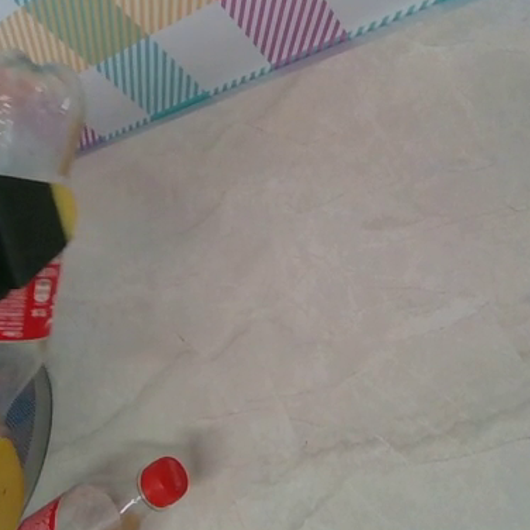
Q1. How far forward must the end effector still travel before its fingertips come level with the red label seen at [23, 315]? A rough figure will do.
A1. 198 mm.

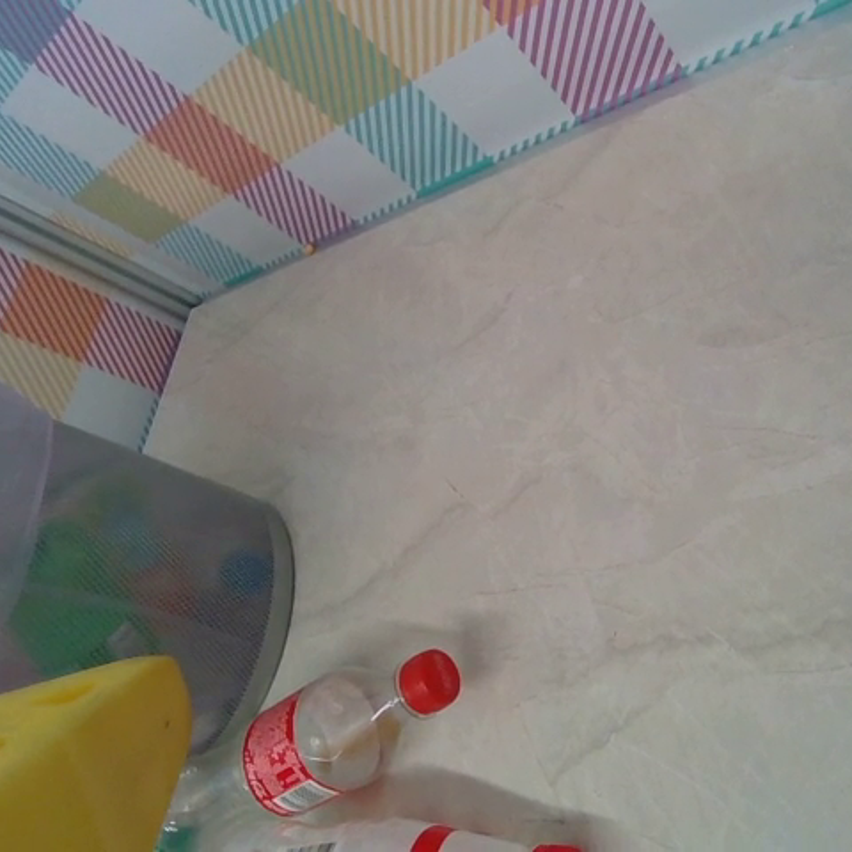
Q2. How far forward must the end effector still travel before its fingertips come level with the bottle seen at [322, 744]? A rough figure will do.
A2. 187 mm.

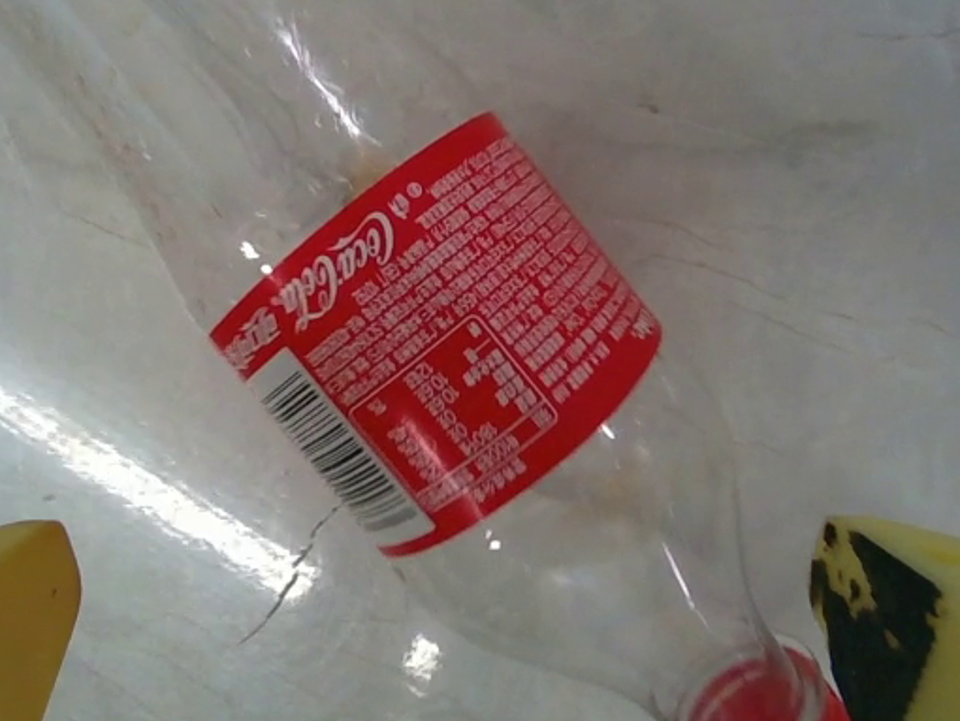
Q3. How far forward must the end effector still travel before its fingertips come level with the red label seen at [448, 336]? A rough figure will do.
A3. 19 mm.

